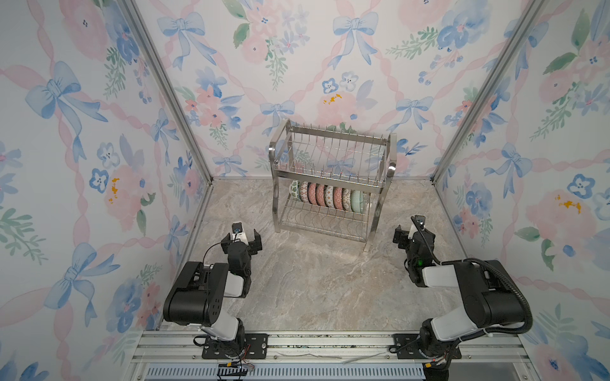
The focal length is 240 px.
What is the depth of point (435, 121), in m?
1.03
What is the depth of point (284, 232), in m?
1.03
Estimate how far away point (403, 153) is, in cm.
115.5
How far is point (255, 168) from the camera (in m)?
1.22
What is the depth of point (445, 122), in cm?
102.6
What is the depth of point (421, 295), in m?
0.86
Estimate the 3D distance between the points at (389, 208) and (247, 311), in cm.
75.0
